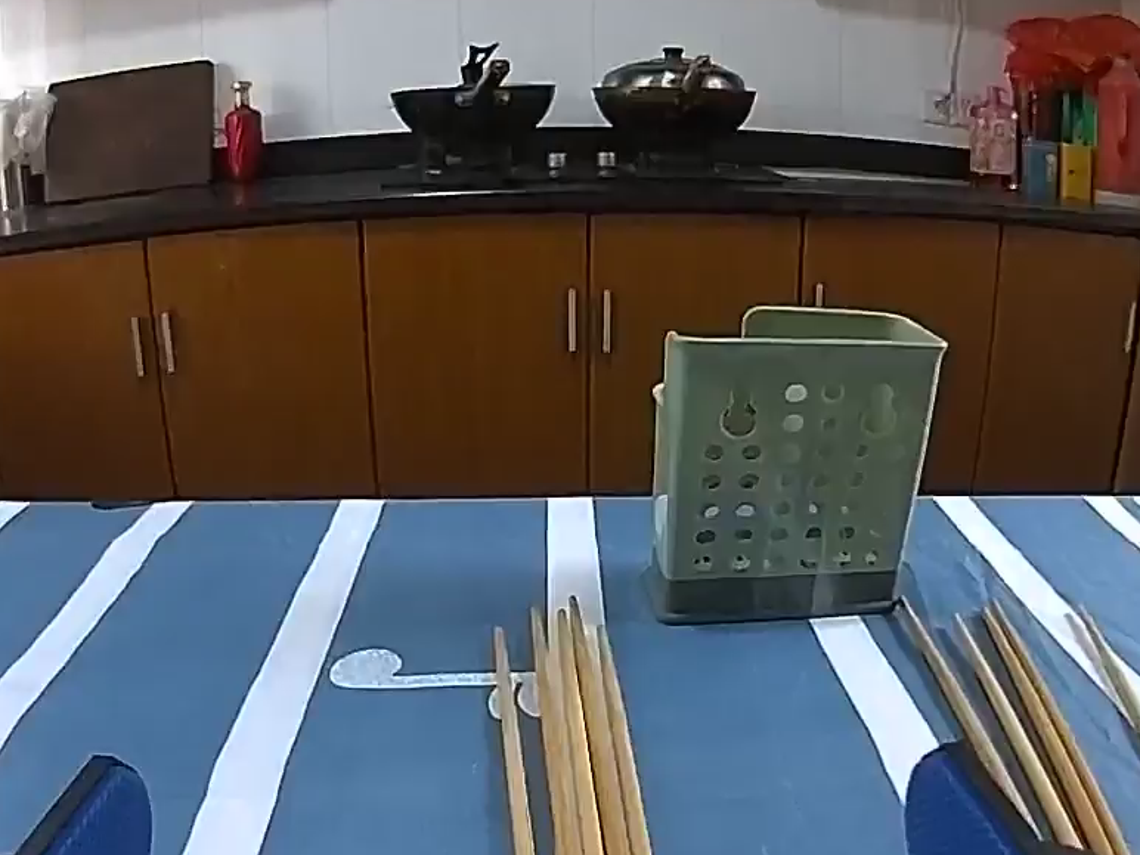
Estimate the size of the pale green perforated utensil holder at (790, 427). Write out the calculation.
Real size ≈ 15.7 cm
Edges: (795, 616), (802, 308)
Apparent size = √((802 - 795)² + (616 - 308)²) = 308 px
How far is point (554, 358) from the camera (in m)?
1.57
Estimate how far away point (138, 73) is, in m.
1.78
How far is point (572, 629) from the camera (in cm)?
43.6
